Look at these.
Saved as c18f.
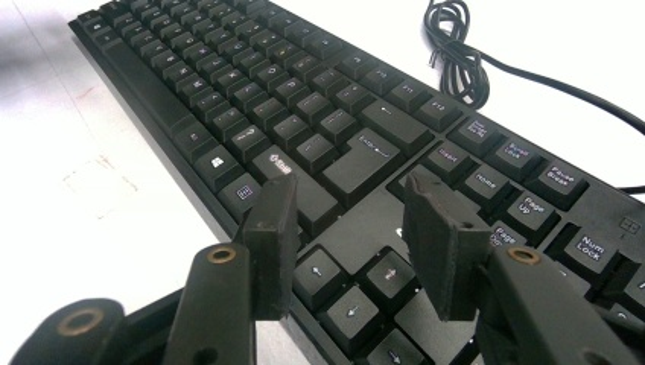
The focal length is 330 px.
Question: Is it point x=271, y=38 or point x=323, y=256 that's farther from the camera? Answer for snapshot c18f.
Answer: Point x=271, y=38.

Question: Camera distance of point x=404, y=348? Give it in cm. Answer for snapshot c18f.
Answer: 10.4 cm.

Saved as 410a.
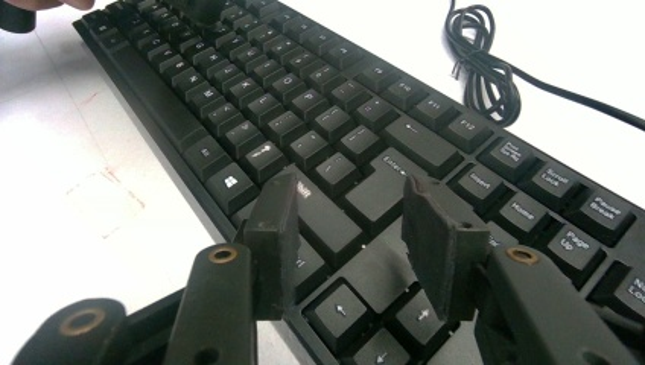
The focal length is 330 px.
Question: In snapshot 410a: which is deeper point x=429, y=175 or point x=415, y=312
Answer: Point x=429, y=175.

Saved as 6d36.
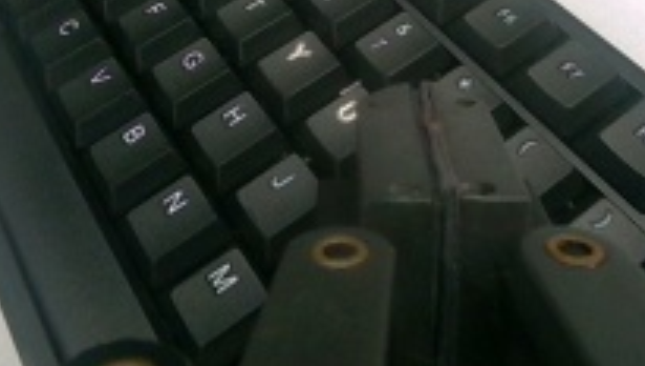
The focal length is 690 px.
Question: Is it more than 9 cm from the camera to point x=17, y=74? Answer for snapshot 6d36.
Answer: Yep.

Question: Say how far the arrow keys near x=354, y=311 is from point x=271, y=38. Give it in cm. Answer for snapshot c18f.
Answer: 17.4 cm.

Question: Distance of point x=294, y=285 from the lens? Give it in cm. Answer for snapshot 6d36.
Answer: 6.7 cm.

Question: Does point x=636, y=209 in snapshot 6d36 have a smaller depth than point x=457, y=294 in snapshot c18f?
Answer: Nope.

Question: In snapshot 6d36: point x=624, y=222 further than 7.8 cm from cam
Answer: Yep.

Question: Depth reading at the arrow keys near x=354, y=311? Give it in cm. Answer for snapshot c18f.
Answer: 11.2 cm.

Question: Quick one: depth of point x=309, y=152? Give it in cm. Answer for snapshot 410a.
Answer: 15.0 cm.

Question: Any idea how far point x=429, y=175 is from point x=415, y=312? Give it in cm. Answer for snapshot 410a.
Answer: 5.8 cm.

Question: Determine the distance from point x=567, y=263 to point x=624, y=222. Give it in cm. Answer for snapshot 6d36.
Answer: 5.4 cm.

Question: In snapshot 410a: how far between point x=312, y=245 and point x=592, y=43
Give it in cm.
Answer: 23.6 cm.

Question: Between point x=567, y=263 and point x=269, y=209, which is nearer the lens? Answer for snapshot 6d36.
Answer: Point x=567, y=263.

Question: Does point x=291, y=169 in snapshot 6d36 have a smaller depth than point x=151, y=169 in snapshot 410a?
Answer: Yep.

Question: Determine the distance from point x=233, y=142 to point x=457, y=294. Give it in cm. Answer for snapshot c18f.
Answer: 12.3 cm.

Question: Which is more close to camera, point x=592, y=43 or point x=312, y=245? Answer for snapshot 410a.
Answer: Point x=312, y=245.

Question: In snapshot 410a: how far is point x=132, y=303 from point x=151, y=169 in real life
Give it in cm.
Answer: 7.3 cm.

